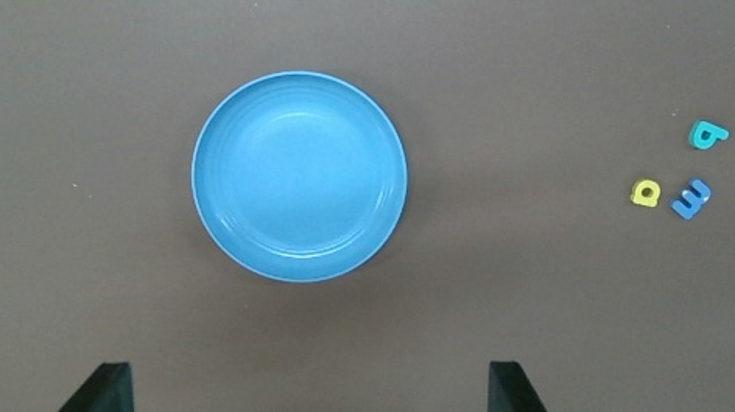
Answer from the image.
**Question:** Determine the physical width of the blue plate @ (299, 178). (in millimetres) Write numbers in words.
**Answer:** one hundred ninety-eight millimetres

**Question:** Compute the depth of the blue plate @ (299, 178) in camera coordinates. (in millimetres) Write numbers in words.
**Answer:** five hundred seventy-three millimetres

